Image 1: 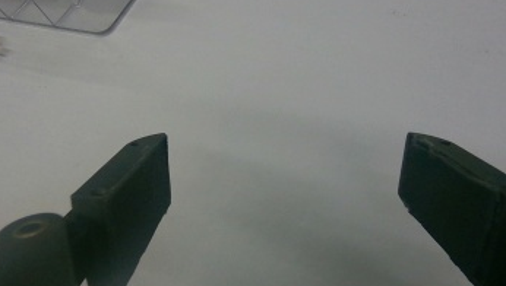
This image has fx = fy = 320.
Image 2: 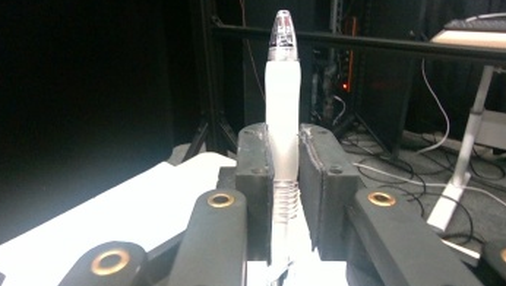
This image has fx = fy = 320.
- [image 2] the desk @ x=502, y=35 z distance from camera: 0.992 metres
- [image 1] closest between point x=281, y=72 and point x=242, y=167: point x=242, y=167
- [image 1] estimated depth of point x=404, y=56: 0.169 metres
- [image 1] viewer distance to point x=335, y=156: 0.146 metres
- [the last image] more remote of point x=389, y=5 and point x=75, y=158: point x=389, y=5
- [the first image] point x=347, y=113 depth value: 0.156 metres
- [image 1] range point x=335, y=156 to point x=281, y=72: 0.057 metres
